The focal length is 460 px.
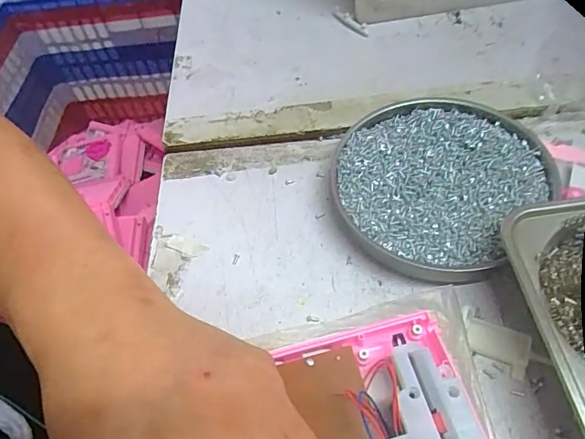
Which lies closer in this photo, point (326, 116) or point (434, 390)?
point (434, 390)

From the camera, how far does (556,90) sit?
34.4cm

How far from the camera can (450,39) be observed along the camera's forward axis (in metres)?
0.40

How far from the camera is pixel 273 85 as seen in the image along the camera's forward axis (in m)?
0.38

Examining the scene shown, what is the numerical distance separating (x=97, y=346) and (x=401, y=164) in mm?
215

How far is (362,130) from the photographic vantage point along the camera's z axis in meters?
0.32

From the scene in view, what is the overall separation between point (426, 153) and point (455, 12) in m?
0.19

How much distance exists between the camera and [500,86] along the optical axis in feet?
1.17

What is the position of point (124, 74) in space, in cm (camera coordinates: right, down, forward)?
(-42.4, -36.5, 116.5)

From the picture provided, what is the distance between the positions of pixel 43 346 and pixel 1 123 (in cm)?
16.1

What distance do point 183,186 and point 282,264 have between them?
0.10 meters

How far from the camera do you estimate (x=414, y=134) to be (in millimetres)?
318

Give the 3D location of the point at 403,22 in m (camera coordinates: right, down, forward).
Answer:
(0.101, -0.180, 0.420)

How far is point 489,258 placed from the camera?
26.0 centimetres

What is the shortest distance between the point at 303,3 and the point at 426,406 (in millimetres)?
391

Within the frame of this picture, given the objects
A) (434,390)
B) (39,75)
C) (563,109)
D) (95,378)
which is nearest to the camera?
(95,378)

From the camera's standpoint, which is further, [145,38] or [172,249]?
[145,38]

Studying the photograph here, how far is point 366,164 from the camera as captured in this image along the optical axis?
30.6 cm

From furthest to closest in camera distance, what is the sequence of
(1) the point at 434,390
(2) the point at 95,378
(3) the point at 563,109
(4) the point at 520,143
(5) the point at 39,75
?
1. (5) the point at 39,75
2. (3) the point at 563,109
3. (4) the point at 520,143
4. (1) the point at 434,390
5. (2) the point at 95,378

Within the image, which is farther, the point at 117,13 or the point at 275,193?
the point at 117,13

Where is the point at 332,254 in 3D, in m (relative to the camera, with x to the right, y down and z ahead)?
(0.026, 0.023, 0.295)

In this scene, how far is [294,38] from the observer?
16.41 inches

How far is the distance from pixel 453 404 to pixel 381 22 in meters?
0.34
